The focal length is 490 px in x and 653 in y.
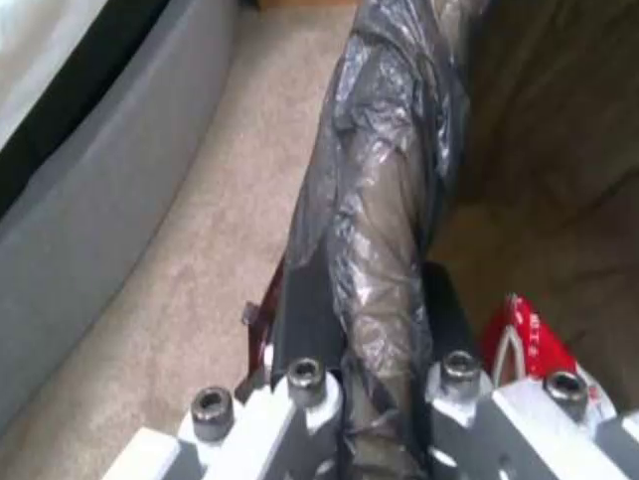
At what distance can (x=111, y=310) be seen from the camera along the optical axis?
747 millimetres

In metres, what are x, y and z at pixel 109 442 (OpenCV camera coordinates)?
(-0.275, 0.200, 0.629)

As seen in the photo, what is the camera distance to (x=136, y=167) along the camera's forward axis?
709 millimetres

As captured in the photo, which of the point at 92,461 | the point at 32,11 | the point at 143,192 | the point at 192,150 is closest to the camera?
the point at 32,11

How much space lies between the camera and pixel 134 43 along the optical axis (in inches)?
28.45

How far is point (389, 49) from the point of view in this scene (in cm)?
13.2

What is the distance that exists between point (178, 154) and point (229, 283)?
0.203m

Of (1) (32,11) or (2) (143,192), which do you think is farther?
(2) (143,192)

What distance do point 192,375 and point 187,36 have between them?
425 millimetres

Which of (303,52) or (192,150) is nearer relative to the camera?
(192,150)

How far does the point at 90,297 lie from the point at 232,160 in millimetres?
314

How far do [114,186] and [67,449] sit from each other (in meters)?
0.271

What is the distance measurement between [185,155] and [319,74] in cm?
32.4

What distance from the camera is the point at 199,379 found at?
0.664m

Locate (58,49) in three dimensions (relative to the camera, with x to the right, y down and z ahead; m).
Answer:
(-0.310, -0.170, 0.568)

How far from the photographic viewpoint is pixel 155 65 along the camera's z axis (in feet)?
2.406

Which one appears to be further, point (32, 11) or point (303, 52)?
point (303, 52)

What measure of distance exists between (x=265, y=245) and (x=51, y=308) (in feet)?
1.015

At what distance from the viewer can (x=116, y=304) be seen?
75.1cm

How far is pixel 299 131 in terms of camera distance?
91.5 cm

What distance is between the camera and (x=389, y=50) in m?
0.132

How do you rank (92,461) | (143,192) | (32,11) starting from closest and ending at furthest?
1. (32,11)
2. (92,461)
3. (143,192)

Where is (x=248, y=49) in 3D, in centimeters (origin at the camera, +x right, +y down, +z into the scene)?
(-16.2, -32.6, 110.4)
